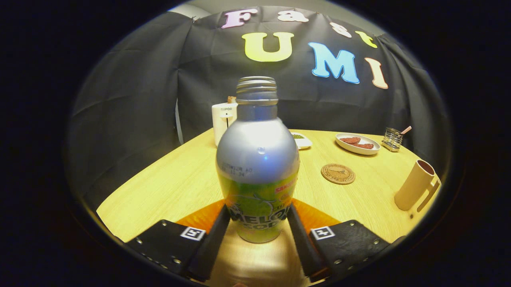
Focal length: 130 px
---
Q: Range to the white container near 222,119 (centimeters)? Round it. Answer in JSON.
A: {"value_cm": 34}
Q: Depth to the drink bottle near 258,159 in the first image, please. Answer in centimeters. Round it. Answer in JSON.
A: {"value_cm": 7}
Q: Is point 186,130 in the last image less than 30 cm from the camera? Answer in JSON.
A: {"value": false}
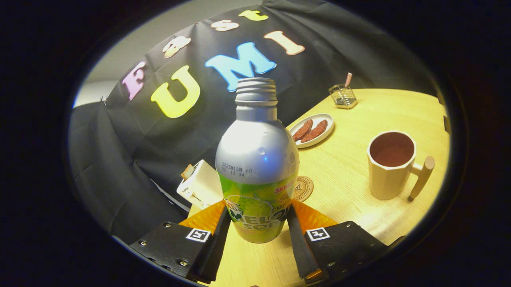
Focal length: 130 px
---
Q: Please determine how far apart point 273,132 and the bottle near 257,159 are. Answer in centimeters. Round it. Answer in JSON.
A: {"value_cm": 2}
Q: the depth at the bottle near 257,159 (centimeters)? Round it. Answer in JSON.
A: {"value_cm": 7}
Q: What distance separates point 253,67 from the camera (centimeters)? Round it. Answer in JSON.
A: {"value_cm": 59}
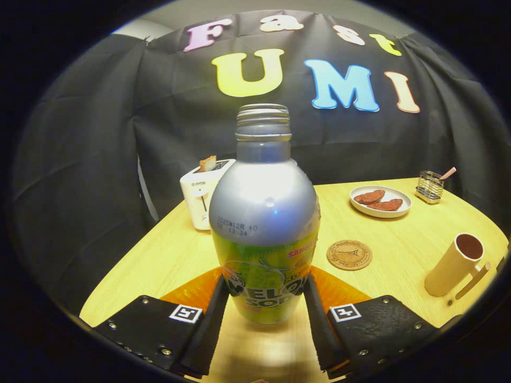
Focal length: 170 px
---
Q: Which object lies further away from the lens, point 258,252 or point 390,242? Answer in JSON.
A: {"value": "point 390,242"}
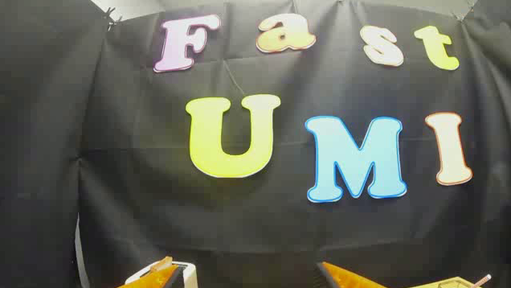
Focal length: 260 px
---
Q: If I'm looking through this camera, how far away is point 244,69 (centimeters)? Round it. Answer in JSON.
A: {"value_cm": 89}
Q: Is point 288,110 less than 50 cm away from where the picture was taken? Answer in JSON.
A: {"value": false}
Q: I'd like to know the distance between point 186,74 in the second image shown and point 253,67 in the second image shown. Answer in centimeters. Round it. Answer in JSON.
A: {"value_cm": 38}
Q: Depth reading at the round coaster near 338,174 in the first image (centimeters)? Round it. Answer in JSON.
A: {"value_cm": 25}
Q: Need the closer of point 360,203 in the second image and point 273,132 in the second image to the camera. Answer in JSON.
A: {"value": "point 273,132 in the second image"}
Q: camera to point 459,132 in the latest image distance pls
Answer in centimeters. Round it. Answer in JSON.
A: {"value_cm": 76}
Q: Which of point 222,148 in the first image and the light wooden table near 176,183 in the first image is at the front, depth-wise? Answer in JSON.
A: {"value": "point 222,148 in the first image"}
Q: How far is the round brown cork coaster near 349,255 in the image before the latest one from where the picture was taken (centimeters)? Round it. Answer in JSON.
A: {"value_cm": 26}
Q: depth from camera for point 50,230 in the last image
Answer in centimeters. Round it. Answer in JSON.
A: {"value_cm": 64}
